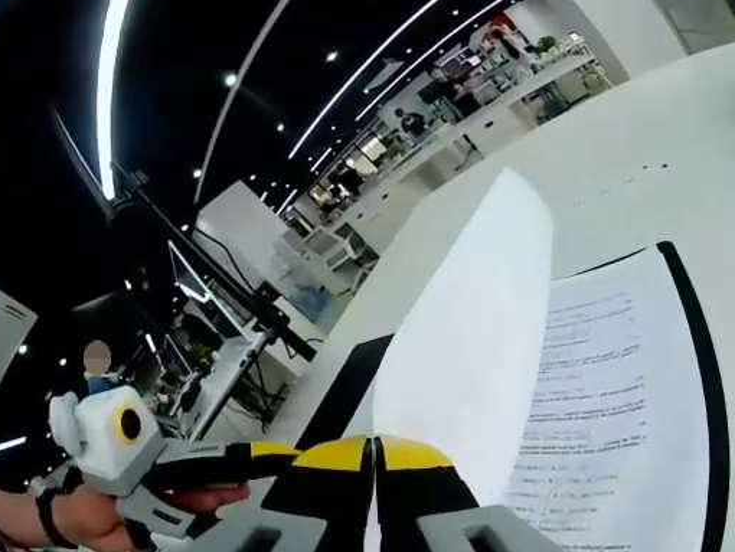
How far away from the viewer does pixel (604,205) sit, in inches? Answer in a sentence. Pixel (604,205) has a depth from the camera of 11.1 inches.
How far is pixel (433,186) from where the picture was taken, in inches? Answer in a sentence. Pixel (433,186) sits 115.8 inches from the camera.
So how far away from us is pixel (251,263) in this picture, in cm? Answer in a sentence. In this image, the depth of pixel (251,263) is roughly 434.8 centimetres.
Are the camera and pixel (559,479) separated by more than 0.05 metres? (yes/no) Yes
